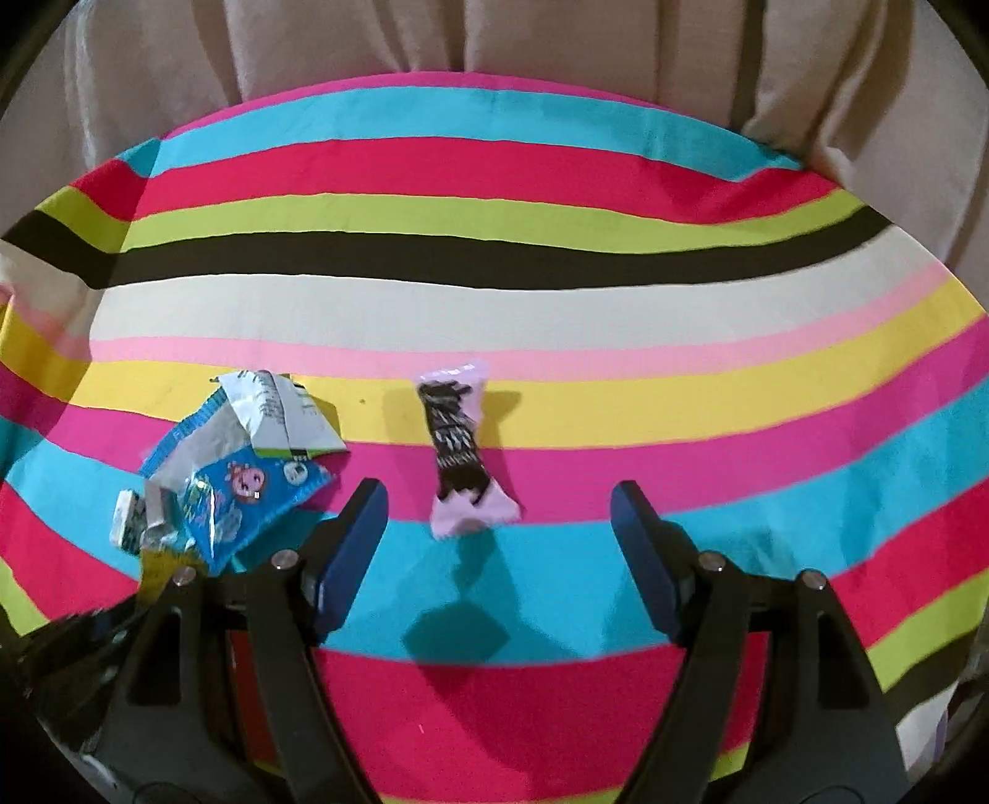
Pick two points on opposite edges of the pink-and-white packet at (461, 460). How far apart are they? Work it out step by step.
Real size ≈ 7.8 cm
Opposite edges: (441, 369), (478, 530)
Apparent size = √((478 - 441)² + (530 - 369)²) = 165 px
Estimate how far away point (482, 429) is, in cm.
19.9
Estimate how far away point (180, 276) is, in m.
0.232
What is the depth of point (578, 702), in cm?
11.0
